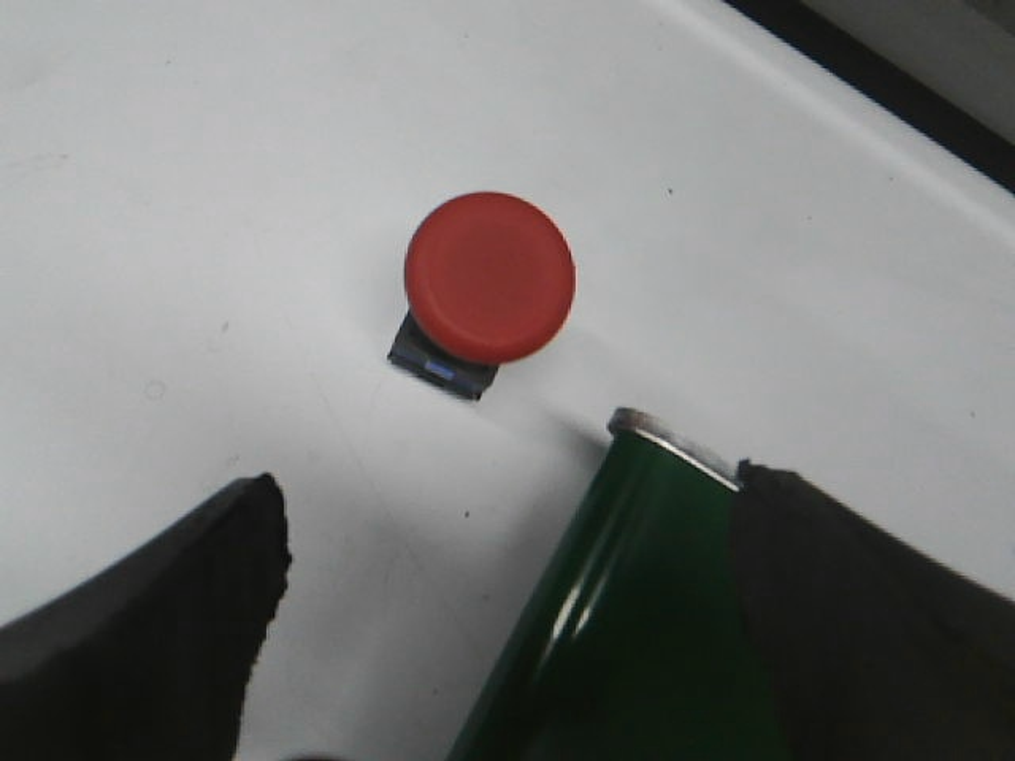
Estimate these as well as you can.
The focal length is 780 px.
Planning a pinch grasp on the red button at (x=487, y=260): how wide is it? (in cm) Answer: approx. 3.8 cm
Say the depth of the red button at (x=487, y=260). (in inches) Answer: approx. 6.8 in
